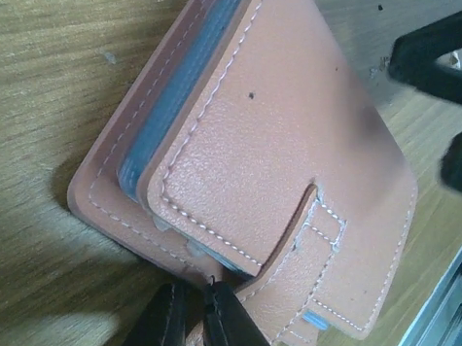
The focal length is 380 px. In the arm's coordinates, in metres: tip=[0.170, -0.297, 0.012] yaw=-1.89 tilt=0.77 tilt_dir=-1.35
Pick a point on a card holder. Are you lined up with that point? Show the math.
Card holder: pixel (246, 165)
Where the gripper would land if it went straight down: (182, 301)
Gap right in the image ~ 0.002 m
Gap up in the image ~ 0.036 m
Image right, in the arm's axes = (cos(yaw), sin(yaw)) = (cos(-1.89), sin(-1.89)) = (-0.314, -0.949)
Image up, in the arm's axes = (-sin(yaw), cos(yaw)) = (0.949, -0.314)
Move = gap right * image right + gap up * image up = 0.002 * (-0.314, -0.949) + 0.036 * (0.949, -0.314) = (0.034, -0.013) m
New position = tip + move = (0.170, -0.297) + (0.034, -0.013) = (0.204, -0.310) m
Distance to move = sqrt(0.034**2 + (-0.013)**2) = 0.036 m
Lined up (within 0.02 m)? 0.036 >= 0.02, so no
